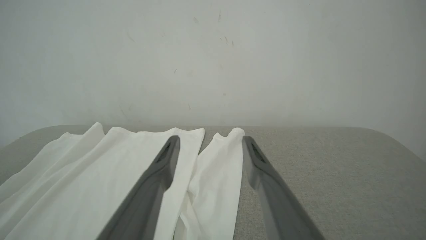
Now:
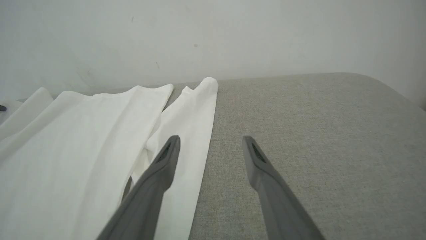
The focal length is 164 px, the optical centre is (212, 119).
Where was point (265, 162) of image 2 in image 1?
on the gripper
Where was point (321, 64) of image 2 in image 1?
[339, 114]
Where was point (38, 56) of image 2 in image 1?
[90, 91]
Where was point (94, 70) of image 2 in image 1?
[134, 106]
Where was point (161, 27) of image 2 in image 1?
[196, 78]
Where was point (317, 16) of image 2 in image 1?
[333, 75]
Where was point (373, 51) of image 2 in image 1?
[389, 106]
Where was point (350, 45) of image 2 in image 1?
[366, 100]
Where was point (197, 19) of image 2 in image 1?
[227, 73]
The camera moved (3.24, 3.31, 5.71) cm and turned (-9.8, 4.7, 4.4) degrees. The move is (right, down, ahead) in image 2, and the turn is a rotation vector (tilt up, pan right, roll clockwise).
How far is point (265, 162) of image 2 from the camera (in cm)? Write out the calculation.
Same point in image 1: it moves with the camera, so can't triangulate
Estimated depth ~ 8.3 cm
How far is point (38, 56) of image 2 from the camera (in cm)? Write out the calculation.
Same point in image 1: (90, 91)
Lens distortion: too large to triangulate
Estimated depth ~ 47.9 cm
